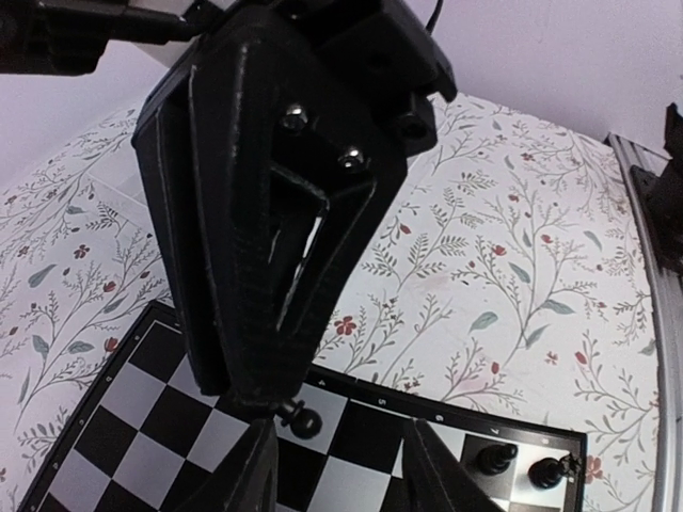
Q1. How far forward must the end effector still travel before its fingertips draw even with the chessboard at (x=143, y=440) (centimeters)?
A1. 3.4 cm

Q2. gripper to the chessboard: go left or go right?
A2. Left

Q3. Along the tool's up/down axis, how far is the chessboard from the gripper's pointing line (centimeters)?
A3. Down: 6.8 cm

